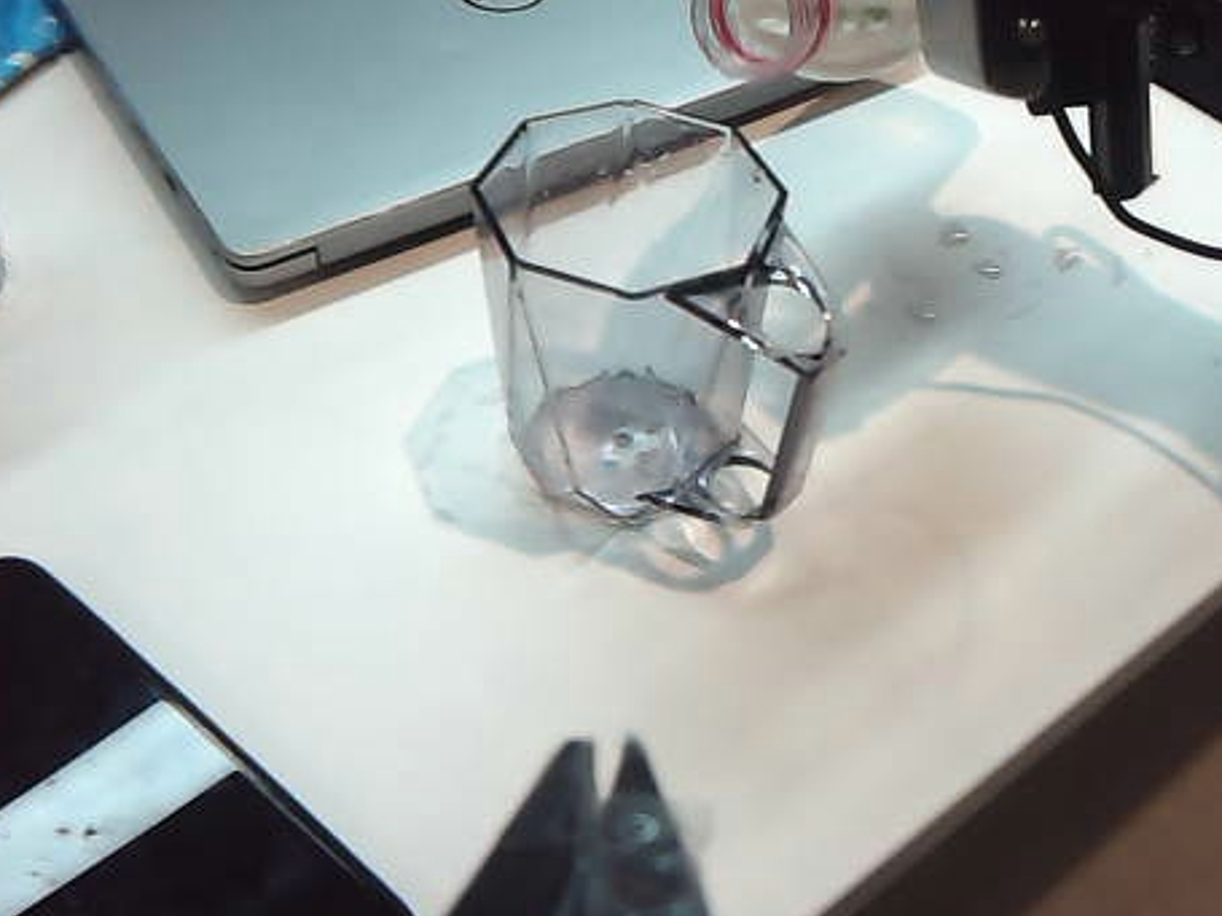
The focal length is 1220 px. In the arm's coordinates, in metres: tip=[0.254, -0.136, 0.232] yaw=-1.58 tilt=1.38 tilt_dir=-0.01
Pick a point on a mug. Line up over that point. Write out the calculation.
Mug: pixel (645, 315)
Spot straight below the gripper: below the image
Gap right in the image ≈ -0.008 m
Gap up in the image ≈ 0.174 m
Image right, in the arm's axes = (cos(yaw), sin(yaw)) = (cos(-1.58), sin(-1.58)) = (-0.009, -1.000)
Image up, in the arm's axes = (-sin(yaw), cos(yaw)) = (1.000, -0.009)
Move = gap right · image right + gap up · image up = -0.008 · (-0.009, -1.000) + 0.174 · (1.000, -0.009) = (0.174, 0.006) m
New position = tip + move = (0.254, -0.136) + (0.174, 0.006) = (0.428, -0.130) m
Length of the move = √(0.174² + 0.006²) = 0.174 m
Lined up before the move (within 0.02 m)? 0.174 ≥ 0.02, so no
